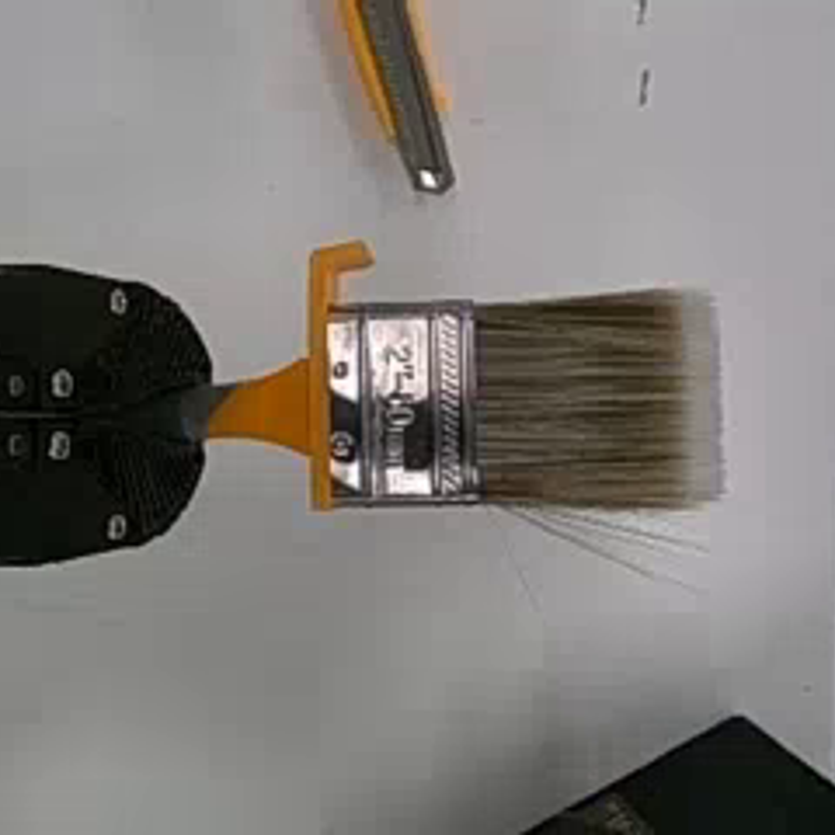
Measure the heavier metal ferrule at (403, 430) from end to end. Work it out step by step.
Physical size ≈ 4.6 cm
Edges: (400, 308), (405, 503)
Size in the image = √((405 − 400)² + (503 − 308)²) = 195 px
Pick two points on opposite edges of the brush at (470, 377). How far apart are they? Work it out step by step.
Physical size ≈ 10.8 cm
Edges: (266, 377), (718, 377)
Size in the image = 718 − 266 = 452 px
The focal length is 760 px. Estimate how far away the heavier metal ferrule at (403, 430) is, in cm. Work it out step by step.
Depth = focal length × physical size / size in the image = 760 × 4.6 / 195 = 17.9 cm
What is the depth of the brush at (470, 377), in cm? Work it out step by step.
Depth = focal length × physical size / size in the image = 760 × 10.8 / 452 = 18.2 cm
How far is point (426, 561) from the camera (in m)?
0.390
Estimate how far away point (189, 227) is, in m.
0.299
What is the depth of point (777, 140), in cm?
40.7
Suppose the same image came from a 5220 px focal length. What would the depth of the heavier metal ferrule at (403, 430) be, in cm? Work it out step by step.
Depth = focal length × physical size / size in the image = 5220 × 4.6 / 195 = 123.1 cm
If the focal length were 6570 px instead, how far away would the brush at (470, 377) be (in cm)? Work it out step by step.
Depth = focal length × physical size / size in the image = 6570 × 10.8 / 452 = 157.0 cm
